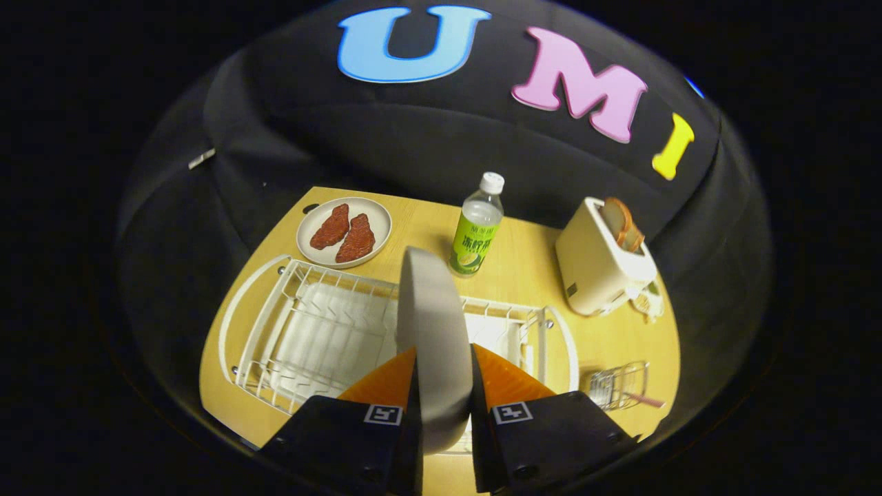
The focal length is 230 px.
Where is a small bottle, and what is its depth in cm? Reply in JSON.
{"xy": [482, 214], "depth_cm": 29.9}
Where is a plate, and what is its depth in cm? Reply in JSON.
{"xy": [362, 205], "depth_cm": 46.9}
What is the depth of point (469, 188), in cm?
55.6
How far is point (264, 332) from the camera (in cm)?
24.4
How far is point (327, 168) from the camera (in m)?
0.52
